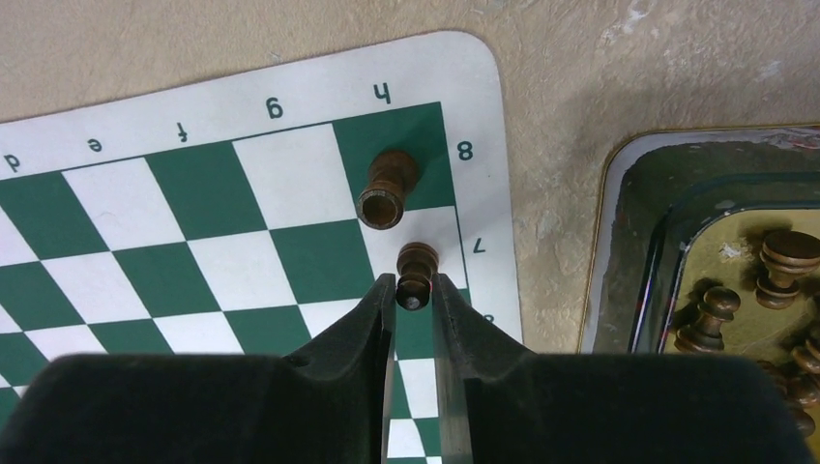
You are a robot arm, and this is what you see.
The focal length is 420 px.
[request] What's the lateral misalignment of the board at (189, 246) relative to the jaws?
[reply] left by 3.7 in
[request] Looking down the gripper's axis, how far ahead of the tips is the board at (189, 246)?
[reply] 0.9 in
